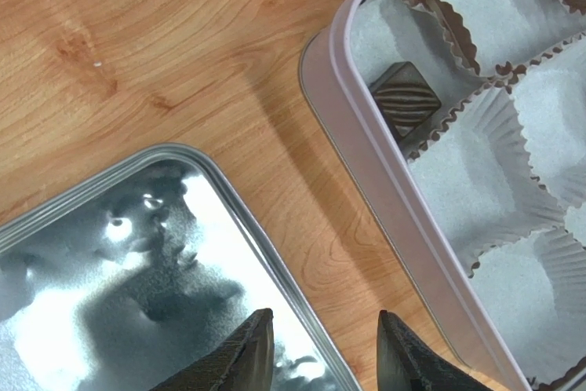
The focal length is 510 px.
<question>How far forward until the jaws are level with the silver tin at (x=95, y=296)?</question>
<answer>1.4 inches</answer>
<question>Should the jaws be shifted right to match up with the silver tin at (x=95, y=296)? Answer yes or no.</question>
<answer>no</answer>
